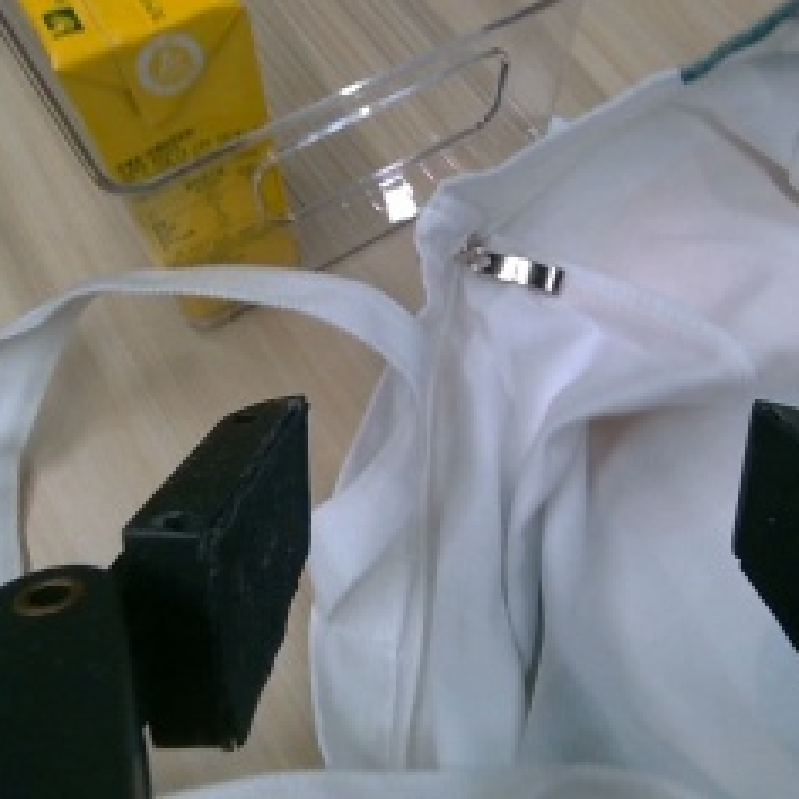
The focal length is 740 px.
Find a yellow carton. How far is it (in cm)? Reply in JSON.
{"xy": [147, 45], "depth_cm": 14.9}
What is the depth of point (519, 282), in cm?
23.6
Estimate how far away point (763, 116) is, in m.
0.223
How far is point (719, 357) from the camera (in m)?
0.198
